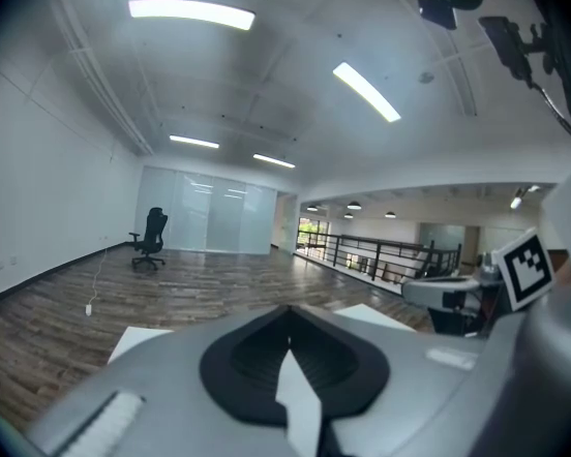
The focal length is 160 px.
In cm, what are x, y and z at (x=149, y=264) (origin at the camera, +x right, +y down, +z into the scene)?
(-256.5, 66.6, 237.4)

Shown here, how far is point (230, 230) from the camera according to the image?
4.449m

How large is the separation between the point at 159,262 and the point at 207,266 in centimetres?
99.0

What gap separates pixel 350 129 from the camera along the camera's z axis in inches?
124.50

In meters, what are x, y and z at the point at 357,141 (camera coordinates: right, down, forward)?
(1.815, -2.217, 3.496)

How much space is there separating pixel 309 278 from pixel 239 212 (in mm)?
2813

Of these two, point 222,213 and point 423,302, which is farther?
point 222,213

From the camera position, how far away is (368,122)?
2732 mm

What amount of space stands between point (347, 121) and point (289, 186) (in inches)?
110.02

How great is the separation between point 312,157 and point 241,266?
4011 mm

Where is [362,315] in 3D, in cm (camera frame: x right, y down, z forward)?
(30.9, 34.9, 54.3)

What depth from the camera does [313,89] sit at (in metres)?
2.279

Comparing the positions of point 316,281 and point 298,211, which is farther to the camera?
point 298,211

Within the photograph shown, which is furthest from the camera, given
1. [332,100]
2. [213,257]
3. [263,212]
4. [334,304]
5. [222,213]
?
[263,212]

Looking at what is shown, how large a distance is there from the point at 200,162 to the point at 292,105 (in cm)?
289.2

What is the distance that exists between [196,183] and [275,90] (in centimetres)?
309.5

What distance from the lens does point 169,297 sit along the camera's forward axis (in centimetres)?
157.9

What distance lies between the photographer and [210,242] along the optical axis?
4197 mm

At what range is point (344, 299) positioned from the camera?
7.406 ft

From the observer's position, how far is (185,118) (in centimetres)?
298.0

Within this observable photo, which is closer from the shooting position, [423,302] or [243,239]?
[423,302]

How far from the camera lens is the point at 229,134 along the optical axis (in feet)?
12.614

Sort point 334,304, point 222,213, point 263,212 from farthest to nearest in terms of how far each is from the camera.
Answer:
point 263,212 → point 222,213 → point 334,304
